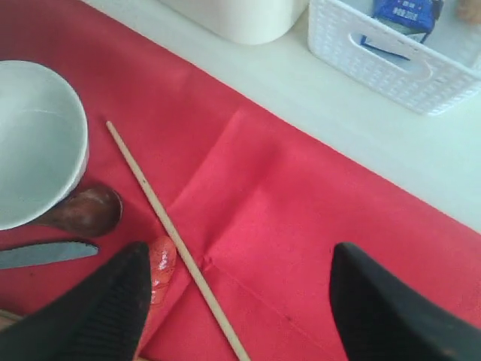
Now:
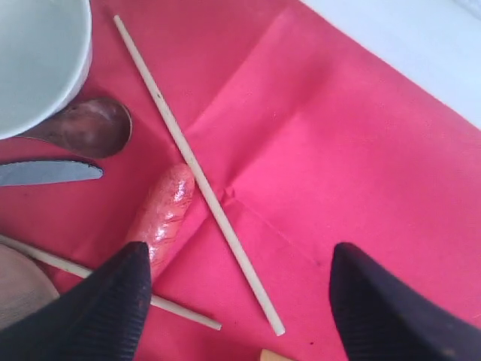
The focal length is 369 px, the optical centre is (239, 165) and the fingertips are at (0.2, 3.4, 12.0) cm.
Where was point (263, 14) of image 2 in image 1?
[223, 113]
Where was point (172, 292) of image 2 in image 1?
[159, 354]
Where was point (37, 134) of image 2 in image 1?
[43, 221]
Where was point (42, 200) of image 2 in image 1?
[46, 278]
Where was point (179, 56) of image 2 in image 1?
[160, 149]
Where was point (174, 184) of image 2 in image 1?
[158, 254]
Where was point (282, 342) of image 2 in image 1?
out of view
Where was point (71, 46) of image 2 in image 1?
[71, 147]
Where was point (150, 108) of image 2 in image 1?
[137, 192]
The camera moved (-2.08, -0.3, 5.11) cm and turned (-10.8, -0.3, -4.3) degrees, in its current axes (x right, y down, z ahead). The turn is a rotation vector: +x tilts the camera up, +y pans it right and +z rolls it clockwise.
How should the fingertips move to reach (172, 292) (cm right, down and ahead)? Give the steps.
Match in image 1: (159, 354)
Lens distortion: small
Corrected for the turn = (159, 354) rotated by (10.8, 0.3, 4.3) degrees = (156, 267)
Disparity in y = 267 - 292 = -25 px
Pixels from centre = 267 - 165 = 102 px
Depth = (focal length * move down - pixels from centre * move ahead) / disparity = (369 * (-0.3) - 102 * 5.11) / (-25) = (-110.7 - 521.22) / (-25) = -631.92 / (-25) = 25.3 cm
Right of the camera = (x - centre x) * depth / focal length = (172 - 239) * 25.3 / 369 = -4.6 cm
Down from the camera = (y - centre y) * depth / focal length = (292 - 165) * 25.3 / 369 = 8.7 cm
From the fingertips = (right, down, depth) - fingertips = (-4.6, 8.7, 25.3) - (0.2, 3.4, 12.0) = (-4.8, 5.3, 13.3) cm
Is that point where the fingertips would close? no
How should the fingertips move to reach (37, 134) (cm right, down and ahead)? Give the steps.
Match in image 1: (43, 221)
Lens distortion: small
Corrected for the turn = (43, 221) rotated by (10.8, 0.3, 4.3) degrees = (46, 136)
Disparity in x = 46 - 37 = 9 px, too small to triangulate
Depth ≈ 25.1 cm
Right of the camera = (x - centre x) * depth / focal length = (37 - 239) * 25.1 / 369 = -13.7 cm
Down from the camera = (y - centre y) * depth / focal length = (134 - 165) * 25.1 / 369 = -2.1 cm
From the fingertips = (right, down, depth) - fingertips = (-13.7, -2.1, 25.1) - (0.2, 3.4, 12.0) = (-13.9, -5.5, 13.1) cm
Is that point where the fingertips would close? no
